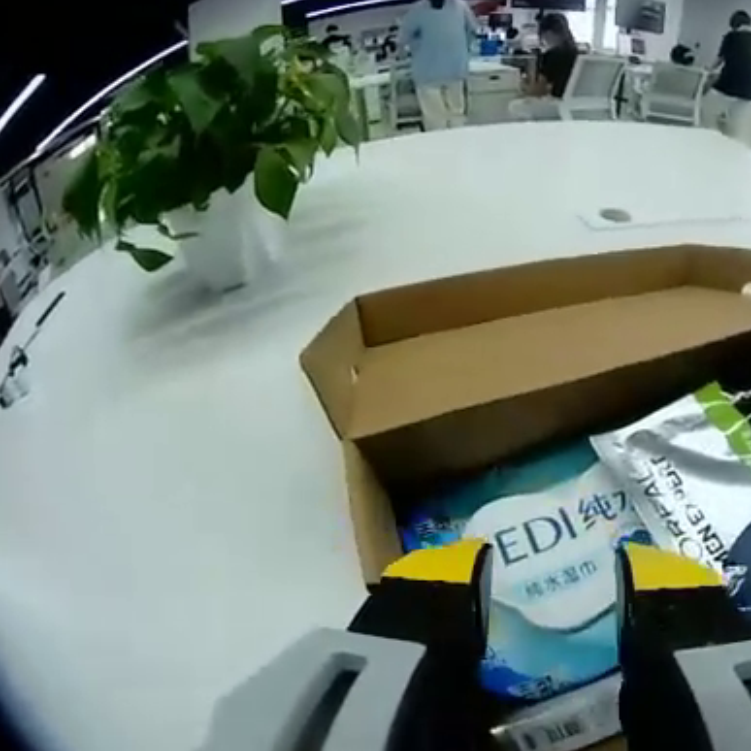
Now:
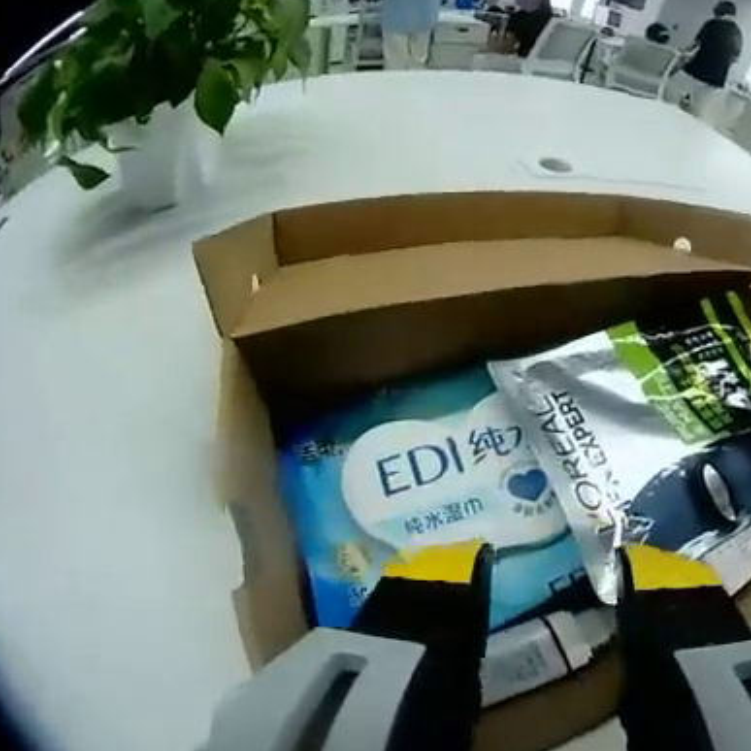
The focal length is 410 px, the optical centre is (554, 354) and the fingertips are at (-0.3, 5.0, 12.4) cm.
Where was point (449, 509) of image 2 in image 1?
[566, 572]
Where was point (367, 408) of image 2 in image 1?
[480, 485]
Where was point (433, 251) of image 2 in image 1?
[515, 323]
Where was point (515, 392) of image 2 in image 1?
[618, 463]
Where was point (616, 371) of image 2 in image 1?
[704, 430]
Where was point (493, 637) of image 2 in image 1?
[596, 684]
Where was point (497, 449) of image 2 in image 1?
[605, 514]
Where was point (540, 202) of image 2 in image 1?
[609, 263]
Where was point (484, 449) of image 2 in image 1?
[593, 515]
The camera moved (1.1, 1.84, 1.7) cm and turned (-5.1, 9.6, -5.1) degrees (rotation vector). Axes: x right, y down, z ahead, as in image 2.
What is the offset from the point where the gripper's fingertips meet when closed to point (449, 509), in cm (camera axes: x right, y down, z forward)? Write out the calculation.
Match in image 1: (566, 572)
Lens distortion: too large to triangulate
Depth ≈ 15.0 cm
Right of the camera ≈ -4.2 cm
Down from the camera ≈ 6.1 cm
Offset = (right, down, depth) - fingertips = (-4.2, 6.1, 15.0) - (-0.3, 5.0, 12.4) = (-3.9, 1.1, 2.6) cm
Would the fingertips close on that exact spot? no
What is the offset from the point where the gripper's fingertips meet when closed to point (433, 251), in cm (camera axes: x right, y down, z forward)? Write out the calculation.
Match in image 1: (515, 323)
Lens distortion: too large to triangulate
Depth ≈ 25.9 cm
Right of the camera ≈ -8.1 cm
Down from the camera ≈ -6.9 cm
Offset = (right, down, depth) - fingertips = (-8.1, -6.9, 25.9) - (-0.3, 5.0, 12.4) = (-7.8, -11.9, 13.5) cm
Would the fingertips close on that exact spot? no
